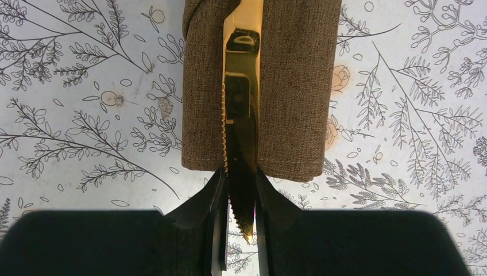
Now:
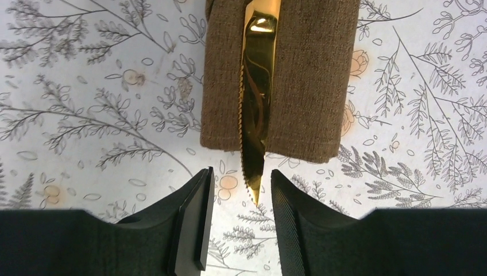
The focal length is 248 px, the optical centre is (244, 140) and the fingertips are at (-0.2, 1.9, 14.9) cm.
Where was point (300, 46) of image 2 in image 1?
[280, 65]
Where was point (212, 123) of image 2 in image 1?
[191, 145]
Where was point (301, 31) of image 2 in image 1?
[282, 51]
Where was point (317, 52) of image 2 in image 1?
[299, 72]
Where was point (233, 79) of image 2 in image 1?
[211, 100]
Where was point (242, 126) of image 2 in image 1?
[226, 153]
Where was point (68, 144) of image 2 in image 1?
[45, 167]
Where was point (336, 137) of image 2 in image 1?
[320, 156]
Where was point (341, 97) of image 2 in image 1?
[323, 116]
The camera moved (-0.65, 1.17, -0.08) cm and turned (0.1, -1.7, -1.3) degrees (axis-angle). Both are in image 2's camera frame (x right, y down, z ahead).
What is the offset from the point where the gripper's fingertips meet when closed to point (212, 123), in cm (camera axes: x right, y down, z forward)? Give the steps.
Same point in image 1: (191, 145)
Lens distortion: small
With the camera's turn undone = (191, 145) rotated by (-0.1, 1.7, 1.3) degrees = (199, 144)
Parallax in y = 144 − 123 = 21 px
Pixels from centre = 144 − 140 = 4 px
Depth = (focal length × move down − pixels from centre × move ahead) ÷ parallax = (248 × 1.17 − 4 × (-0.08)) ÷ 21 = (290.16 − (-0.32)) ÷ 21 = 290.48 ÷ 21 = 13.8 cm
Right of the camera = (x − centre x) × depth ÷ focal length = (212 − 244) × 13.8 ÷ 248 = -1.8 cm
Down from the camera = (y − centre y) × depth ÷ focal length = (123 − 140) × 13.8 ÷ 248 = -0.9 cm
From the fingertips = (right, down, depth) − fingertips = (-1.8, -0.9, 13.8) − (-0.2, 1.9, 14.9) = (-1.6, -2.8, -1.1) cm
Between the fingers? no
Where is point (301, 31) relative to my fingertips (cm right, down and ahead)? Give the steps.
Same point in image 1: (282, 51)
Lens distortion: small
With the camera's turn undone = (282, 51) rotated by (-0.1, 1.7, 1.3) degrees = (292, 52)
Parallax in y = 52 − 31 = 21 px
Pixels from centre = 52 − 140 = -88 px
Depth = (focal length × move down − pixels from centre × move ahead) ÷ parallax = (248 × 1.17 − (-88) × (-0.08)) ÷ 21 = (290.16 − 7.04) ÷ 21 = 283.12 ÷ 21 = 13.5 cm
Right of the camera = (x − centre x) × depth ÷ focal length = (301 − 244) × 13.5 ÷ 248 = 3.1 cm
Down from the camera = (y − centre y) × depth ÷ focal length = (31 − 140) × 13.5 ÷ 248 = -5.9 cm
From the fingertips = (right, down, depth) − fingertips = (3.1, -5.9, 13.5) − (-0.2, 1.9, 14.9) = (3.3, -7.8, -1.4) cm
Between the fingers? no
